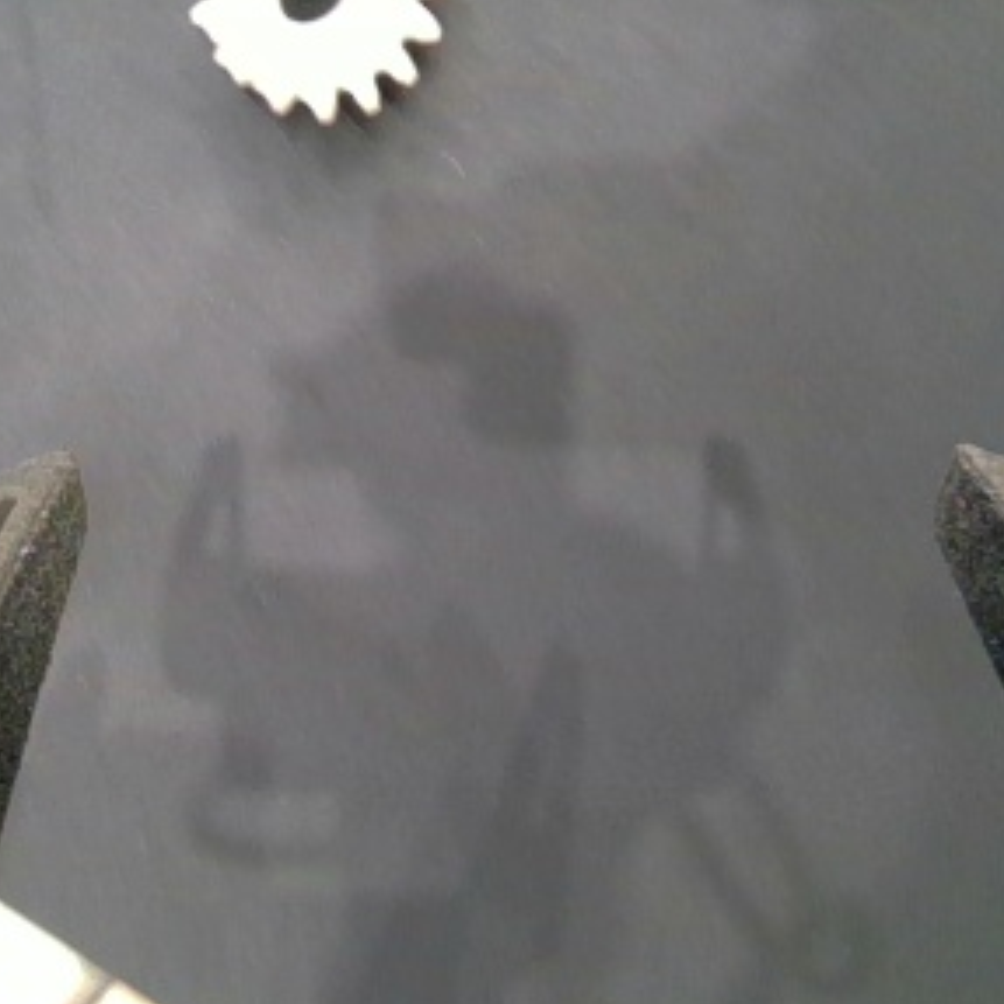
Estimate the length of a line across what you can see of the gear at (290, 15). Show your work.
Real span ≈ 4.6 cm
Opposite edges: (190, 15), (432, 15)
Span in pixels = 432 − 190 = 242 px
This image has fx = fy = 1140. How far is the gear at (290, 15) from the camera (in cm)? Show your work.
Depth = focal length × real span ÷ span in pixels = 1140 × 4.6 ÷ 242 = 21.7 cm
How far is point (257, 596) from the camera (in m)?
0.24
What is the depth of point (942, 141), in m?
0.22
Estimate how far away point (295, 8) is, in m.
0.22
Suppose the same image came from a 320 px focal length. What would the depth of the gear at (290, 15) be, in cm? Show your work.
Depth = focal length × real span ÷ span in pixels = 320 × 4.6 ÷ 242 = 6.1 cm
